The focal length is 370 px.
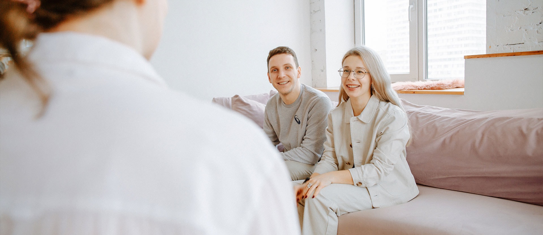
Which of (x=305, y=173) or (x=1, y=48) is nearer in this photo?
(x=1, y=48)

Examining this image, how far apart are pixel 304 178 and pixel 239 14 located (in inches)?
87.0

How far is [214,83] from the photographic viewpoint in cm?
368

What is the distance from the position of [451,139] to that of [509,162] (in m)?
0.26

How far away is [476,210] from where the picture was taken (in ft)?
5.01

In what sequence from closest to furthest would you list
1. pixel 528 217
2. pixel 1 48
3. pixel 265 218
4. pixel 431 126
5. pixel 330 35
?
pixel 265 218
pixel 1 48
pixel 528 217
pixel 431 126
pixel 330 35

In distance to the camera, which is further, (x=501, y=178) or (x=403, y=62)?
(x=403, y=62)

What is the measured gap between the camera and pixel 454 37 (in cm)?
354

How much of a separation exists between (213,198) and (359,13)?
444cm

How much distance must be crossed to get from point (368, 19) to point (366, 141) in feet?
9.55

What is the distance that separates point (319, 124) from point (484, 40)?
2.14 meters

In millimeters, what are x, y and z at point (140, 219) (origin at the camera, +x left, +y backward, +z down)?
(96, -269, 75)

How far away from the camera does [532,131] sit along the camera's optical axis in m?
1.58

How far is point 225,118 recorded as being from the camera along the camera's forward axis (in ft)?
0.96

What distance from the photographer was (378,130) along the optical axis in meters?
1.76

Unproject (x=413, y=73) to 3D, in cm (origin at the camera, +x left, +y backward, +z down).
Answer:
(-150, -388, -46)

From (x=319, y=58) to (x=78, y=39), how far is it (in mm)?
4124

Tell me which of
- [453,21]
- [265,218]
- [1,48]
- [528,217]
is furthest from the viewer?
[453,21]

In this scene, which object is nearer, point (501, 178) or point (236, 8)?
point (501, 178)

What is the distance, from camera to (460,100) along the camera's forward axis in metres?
2.93

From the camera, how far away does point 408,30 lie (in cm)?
393

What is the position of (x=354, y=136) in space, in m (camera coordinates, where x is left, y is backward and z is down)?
(-0.41, -1.83, 0.10)

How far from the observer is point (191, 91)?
11.5ft
